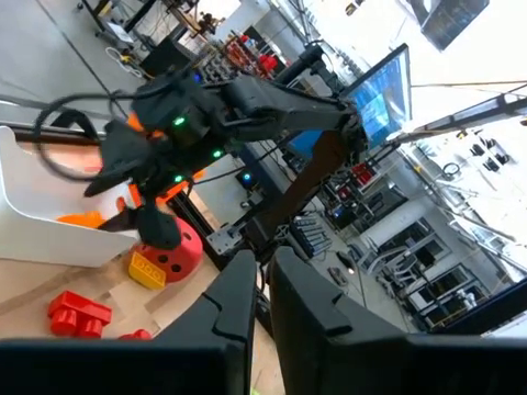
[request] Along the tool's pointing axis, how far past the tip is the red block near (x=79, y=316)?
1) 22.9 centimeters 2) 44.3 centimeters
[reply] 1) 22.9 centimeters
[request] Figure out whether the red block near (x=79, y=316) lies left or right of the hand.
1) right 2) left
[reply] 2) left
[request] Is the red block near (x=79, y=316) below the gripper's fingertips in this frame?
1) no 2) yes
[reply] 2) yes
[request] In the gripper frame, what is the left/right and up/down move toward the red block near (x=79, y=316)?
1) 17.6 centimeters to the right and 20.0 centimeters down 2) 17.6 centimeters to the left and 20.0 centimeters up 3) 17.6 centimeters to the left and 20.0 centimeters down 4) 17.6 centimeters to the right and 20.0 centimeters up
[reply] 3) 17.6 centimeters to the left and 20.0 centimeters down
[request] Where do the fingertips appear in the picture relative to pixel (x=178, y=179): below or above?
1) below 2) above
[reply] 1) below
